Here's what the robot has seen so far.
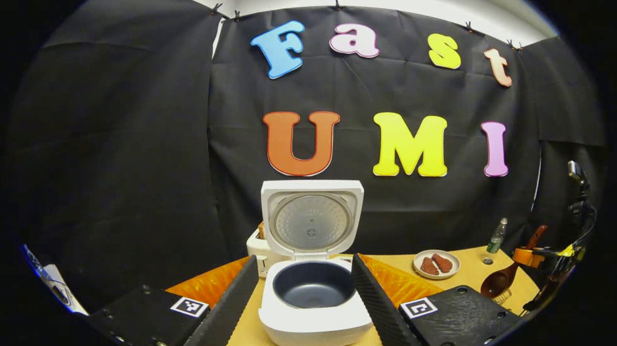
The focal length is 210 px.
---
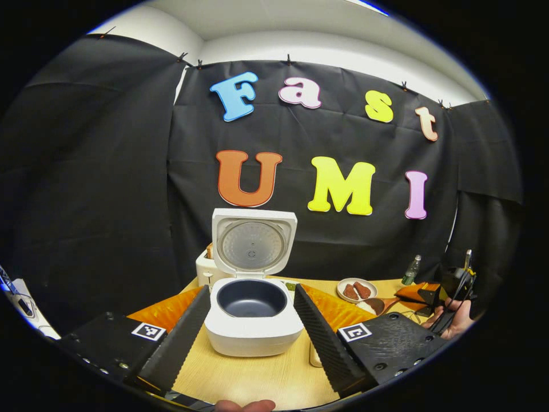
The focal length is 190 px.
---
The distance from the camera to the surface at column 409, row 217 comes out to 78.0 cm.
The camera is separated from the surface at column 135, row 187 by 59.5 cm.
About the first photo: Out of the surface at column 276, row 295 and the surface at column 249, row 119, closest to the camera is the surface at column 276, row 295.
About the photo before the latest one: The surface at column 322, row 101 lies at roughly 75.5 cm from the camera.
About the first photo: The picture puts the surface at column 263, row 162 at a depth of 81.0 cm.
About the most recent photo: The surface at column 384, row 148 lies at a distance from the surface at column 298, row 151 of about 46.0 cm.
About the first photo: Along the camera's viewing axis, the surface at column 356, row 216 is 45.1 cm out.
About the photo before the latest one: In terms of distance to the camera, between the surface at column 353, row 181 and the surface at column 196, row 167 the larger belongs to the surface at column 196, row 167.
